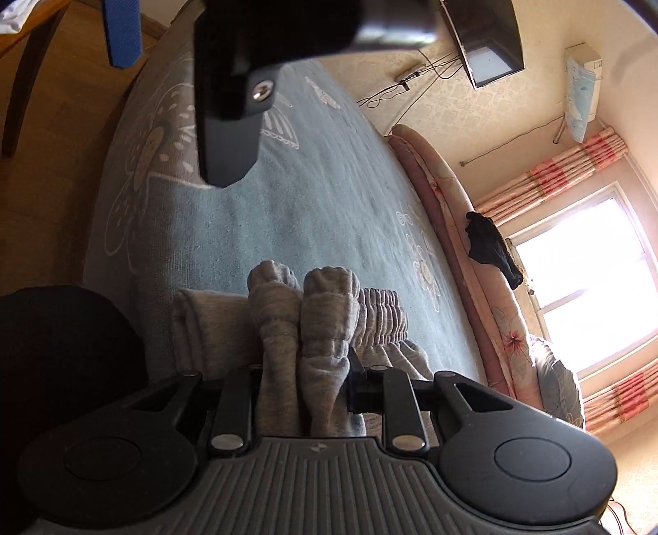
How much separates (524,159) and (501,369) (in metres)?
2.240

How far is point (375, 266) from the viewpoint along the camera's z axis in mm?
375

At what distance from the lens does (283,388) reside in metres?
0.093

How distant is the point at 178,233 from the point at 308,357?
0.361 feet

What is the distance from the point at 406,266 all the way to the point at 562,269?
2538mm

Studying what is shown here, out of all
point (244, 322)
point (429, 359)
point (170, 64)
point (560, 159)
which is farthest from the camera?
point (560, 159)

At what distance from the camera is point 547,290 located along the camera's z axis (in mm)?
2135

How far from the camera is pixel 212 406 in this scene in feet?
0.287

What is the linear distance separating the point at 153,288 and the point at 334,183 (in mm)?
303

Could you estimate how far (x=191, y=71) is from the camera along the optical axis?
8.93 inches

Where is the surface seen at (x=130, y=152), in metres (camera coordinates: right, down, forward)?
(-0.172, -0.120, 0.223)

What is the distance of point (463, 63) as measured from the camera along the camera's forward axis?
131.7 cm

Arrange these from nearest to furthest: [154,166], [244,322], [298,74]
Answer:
1. [244,322]
2. [154,166]
3. [298,74]

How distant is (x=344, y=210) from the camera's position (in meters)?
0.379

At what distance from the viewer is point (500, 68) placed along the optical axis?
128.1 centimetres

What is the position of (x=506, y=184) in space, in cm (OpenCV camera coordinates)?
(165.7, -86.5, 223.8)

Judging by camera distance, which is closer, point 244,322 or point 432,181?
point 244,322

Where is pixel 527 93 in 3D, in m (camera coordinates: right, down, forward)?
(1.592, -1.441, 1.583)

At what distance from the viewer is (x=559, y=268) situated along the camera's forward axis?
209.5cm

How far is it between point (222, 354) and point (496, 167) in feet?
9.452

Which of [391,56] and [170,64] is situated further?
[391,56]

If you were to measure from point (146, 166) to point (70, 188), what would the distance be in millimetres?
558

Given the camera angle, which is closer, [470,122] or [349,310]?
[349,310]
